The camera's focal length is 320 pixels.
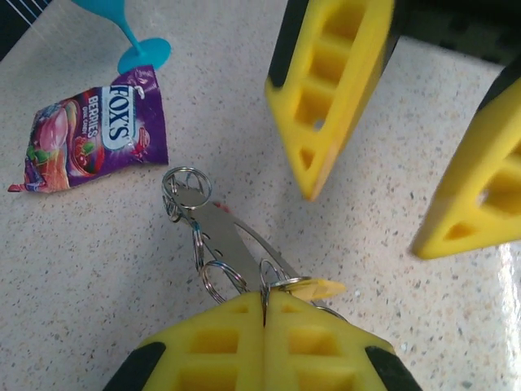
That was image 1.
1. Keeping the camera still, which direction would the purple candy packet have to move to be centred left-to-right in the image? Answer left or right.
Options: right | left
right
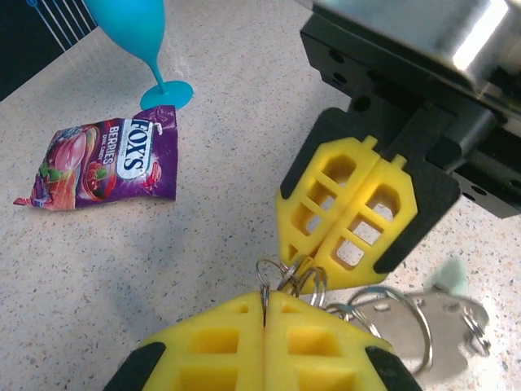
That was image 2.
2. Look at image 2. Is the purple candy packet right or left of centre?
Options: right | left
left
